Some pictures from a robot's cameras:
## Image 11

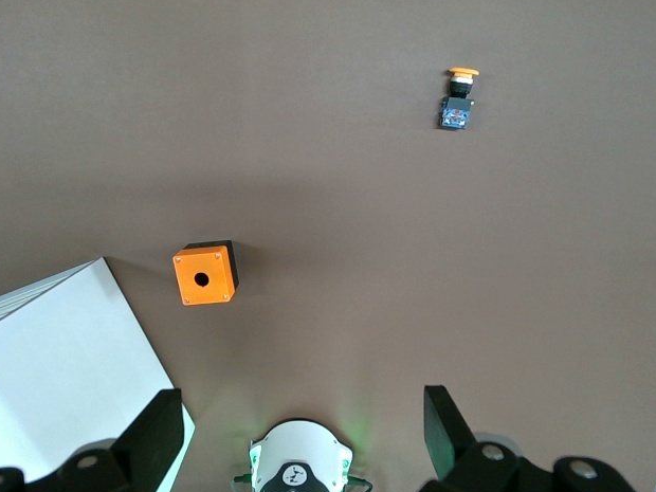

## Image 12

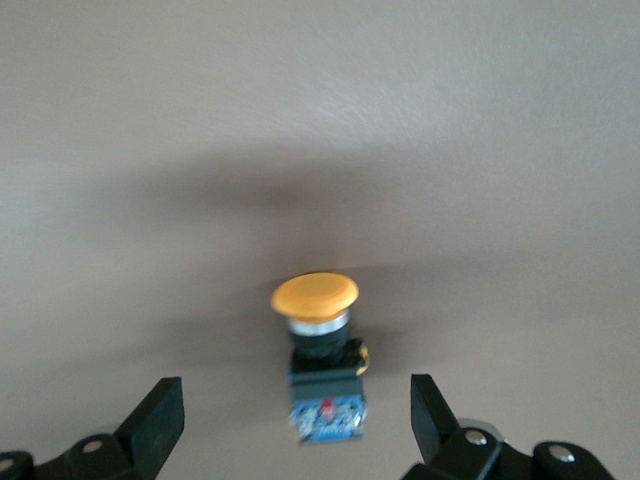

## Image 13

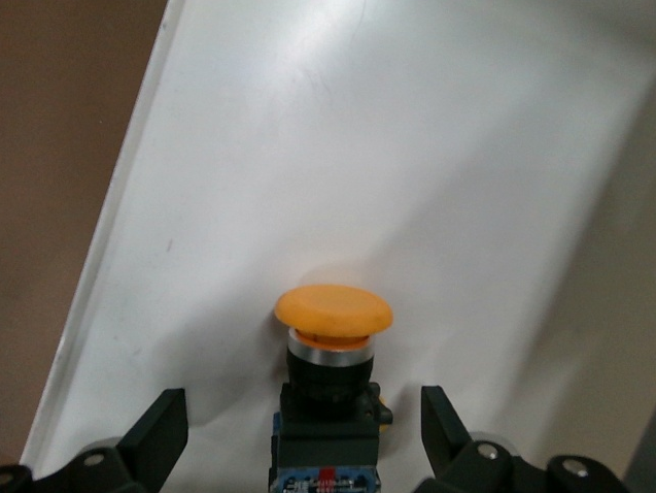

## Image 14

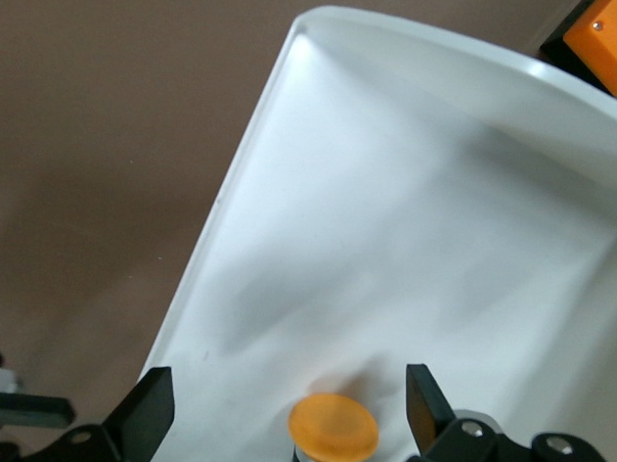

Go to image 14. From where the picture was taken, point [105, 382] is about 41 cm away.
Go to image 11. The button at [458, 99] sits 55 cm from the camera.
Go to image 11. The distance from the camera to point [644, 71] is 55 cm.
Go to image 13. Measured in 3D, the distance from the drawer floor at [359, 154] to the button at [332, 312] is 6 cm.
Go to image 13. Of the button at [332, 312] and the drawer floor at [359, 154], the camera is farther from the drawer floor.
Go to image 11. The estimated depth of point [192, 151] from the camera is 60 cm.
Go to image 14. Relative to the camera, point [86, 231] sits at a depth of 38 cm.
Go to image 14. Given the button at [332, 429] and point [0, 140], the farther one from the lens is point [0, 140].
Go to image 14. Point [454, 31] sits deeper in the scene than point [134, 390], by 23 cm.
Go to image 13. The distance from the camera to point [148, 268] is 15 cm.
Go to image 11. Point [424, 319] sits 67 cm from the camera.
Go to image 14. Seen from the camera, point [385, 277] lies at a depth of 18 cm.
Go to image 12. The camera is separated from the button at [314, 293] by 18 cm.
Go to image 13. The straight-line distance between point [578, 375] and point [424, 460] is 7 cm.
